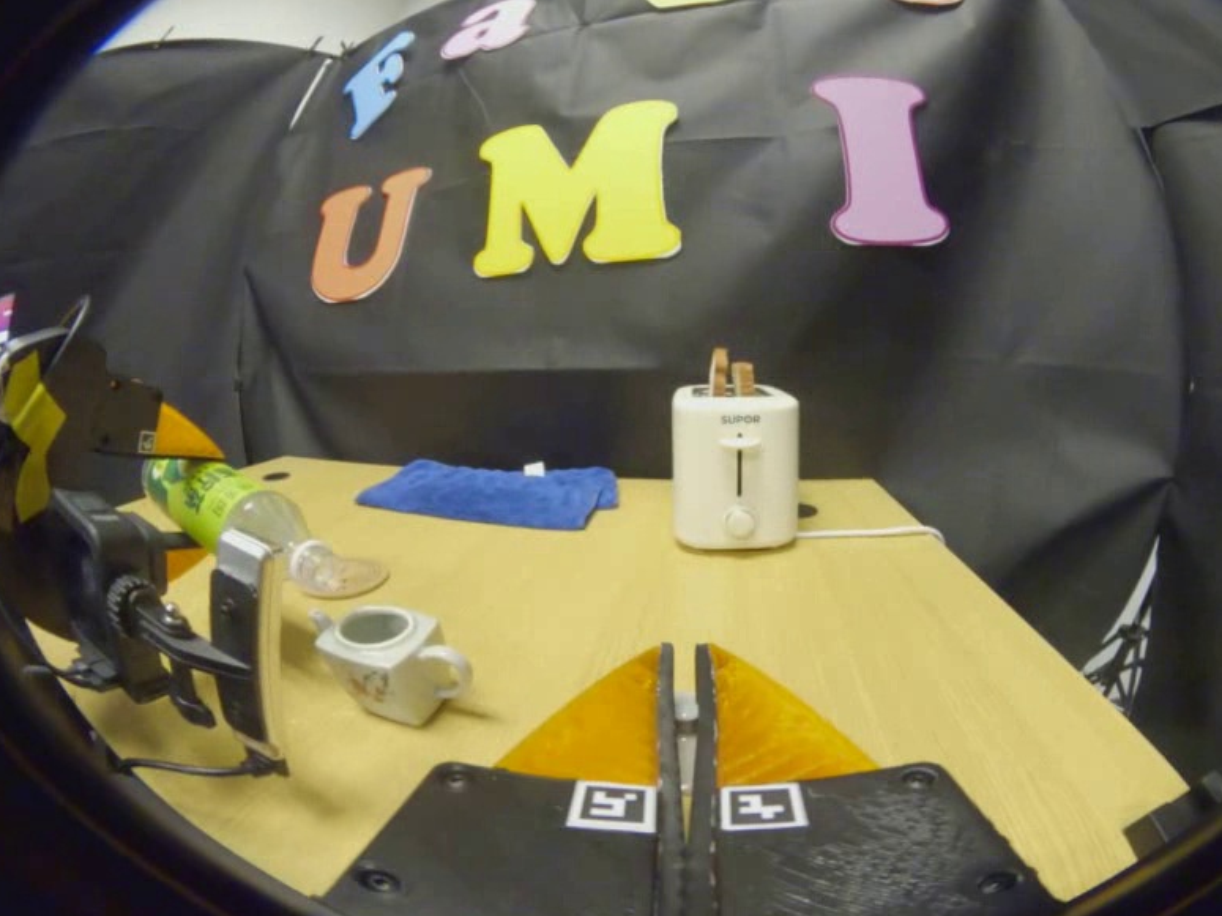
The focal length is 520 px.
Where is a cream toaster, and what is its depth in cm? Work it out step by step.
Position in the image: (735, 465)
Edge pixels: (670, 449), (800, 449)
Apparent size = 800 − 670 = 130 px
Physical size ≈ 12.7 cm
Depth = focal length × physical size ÷ apparent size = 520 × 12.7 ÷ 130 = 50.8 cm
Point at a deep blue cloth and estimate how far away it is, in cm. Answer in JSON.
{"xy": [494, 492], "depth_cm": 66.8}
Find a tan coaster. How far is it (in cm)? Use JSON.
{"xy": [350, 576], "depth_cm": 40.5}
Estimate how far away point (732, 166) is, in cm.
64.4
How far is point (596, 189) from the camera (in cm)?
71.2
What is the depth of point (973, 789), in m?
0.166
